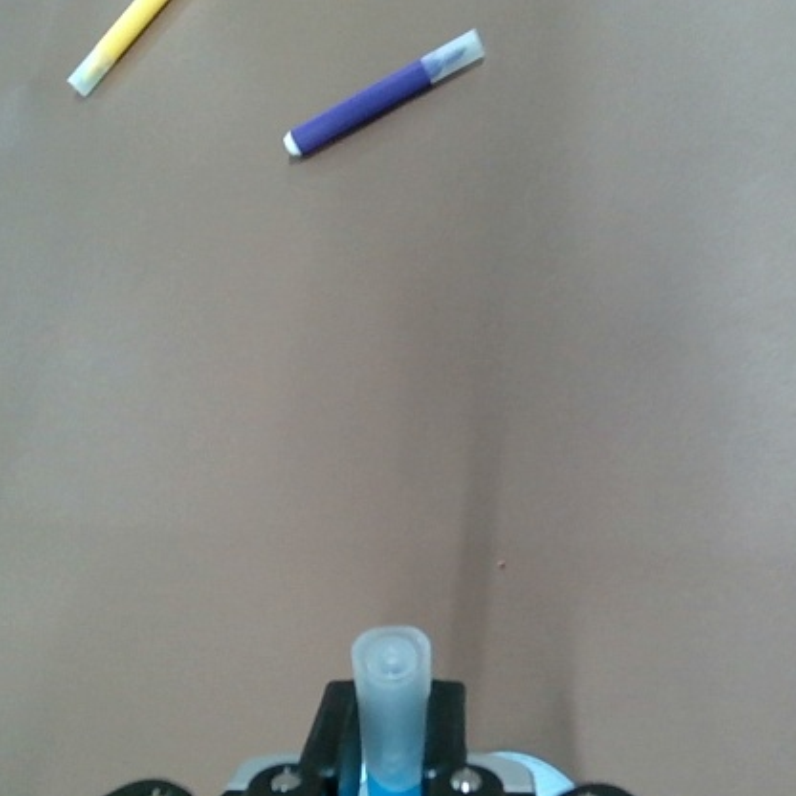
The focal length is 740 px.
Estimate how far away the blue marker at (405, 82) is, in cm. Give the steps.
Physical size ≈ 13.1 cm
Edge pixels: (287, 149), (479, 42)
Apparent size = √((479 - 287)² + (149 - 42)²) = 220 px
Distance from the camera = focal length · physical size / apparent size = 740 · 13.1 / 220 = 44.1 cm
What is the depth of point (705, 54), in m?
0.386
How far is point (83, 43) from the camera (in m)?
0.580
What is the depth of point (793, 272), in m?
0.335
